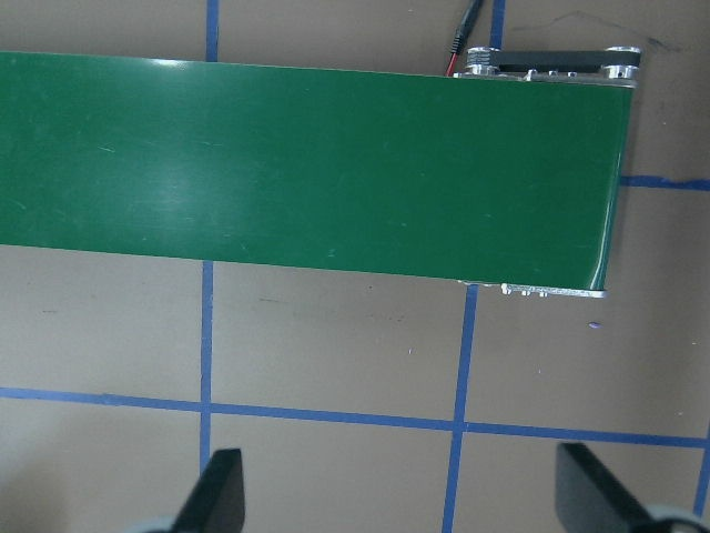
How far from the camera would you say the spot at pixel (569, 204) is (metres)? Roughly 0.388 metres.
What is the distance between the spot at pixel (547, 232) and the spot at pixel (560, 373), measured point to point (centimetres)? Roughly 15.8 centimetres.
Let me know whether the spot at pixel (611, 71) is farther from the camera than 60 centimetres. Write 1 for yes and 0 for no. 0
